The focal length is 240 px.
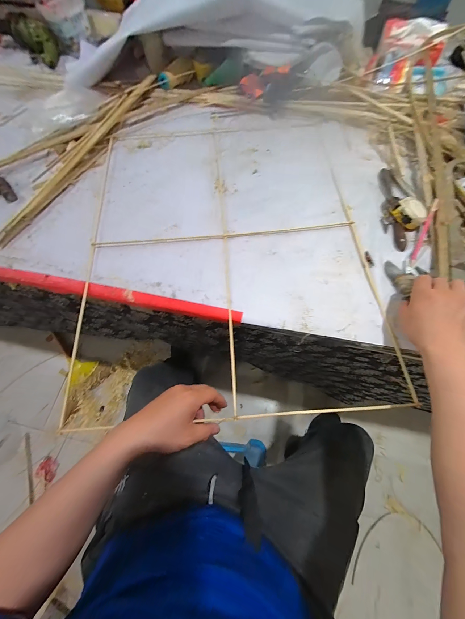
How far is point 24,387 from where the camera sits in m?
1.223

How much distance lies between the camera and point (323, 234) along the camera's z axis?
1.750 ft

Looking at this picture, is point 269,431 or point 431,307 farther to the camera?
point 269,431

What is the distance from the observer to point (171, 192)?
26.67 inches

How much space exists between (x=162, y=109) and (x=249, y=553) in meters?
1.104

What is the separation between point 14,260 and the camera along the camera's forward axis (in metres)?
0.555

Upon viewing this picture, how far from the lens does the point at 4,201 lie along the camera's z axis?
25.29 inches

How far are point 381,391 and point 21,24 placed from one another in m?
1.865

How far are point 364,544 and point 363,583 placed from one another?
11.6 centimetres

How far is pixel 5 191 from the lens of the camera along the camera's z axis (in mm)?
636

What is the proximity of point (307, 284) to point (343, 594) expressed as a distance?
1241 mm

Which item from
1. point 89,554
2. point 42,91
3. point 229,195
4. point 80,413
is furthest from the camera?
point 80,413

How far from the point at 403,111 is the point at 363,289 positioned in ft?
1.873

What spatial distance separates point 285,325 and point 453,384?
241 millimetres

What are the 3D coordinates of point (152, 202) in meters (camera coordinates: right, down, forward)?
(-0.215, -0.290, 0.657)

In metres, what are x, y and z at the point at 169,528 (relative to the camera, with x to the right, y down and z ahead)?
(-0.100, 0.347, 0.386)

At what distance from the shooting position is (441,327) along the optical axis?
341mm

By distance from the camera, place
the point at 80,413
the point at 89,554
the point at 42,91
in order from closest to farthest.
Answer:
the point at 89,554 < the point at 42,91 < the point at 80,413

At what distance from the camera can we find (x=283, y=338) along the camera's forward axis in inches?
20.70

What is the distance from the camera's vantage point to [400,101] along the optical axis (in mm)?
665

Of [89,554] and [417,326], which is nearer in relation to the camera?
[417,326]

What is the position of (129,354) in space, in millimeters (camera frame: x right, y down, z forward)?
(-518, 225, 1226)

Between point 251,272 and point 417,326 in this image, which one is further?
point 251,272
